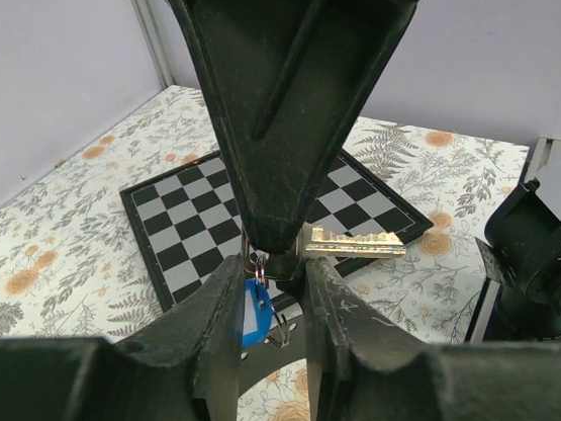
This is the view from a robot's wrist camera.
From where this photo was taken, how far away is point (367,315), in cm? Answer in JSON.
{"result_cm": 8.9}
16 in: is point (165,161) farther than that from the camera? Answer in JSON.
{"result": true}
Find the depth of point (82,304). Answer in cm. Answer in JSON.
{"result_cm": 52.9}
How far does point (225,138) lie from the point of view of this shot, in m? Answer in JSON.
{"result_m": 0.124}
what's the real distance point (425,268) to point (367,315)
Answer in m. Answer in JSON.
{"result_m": 0.427}
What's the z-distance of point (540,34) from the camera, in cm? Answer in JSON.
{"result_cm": 54.2}
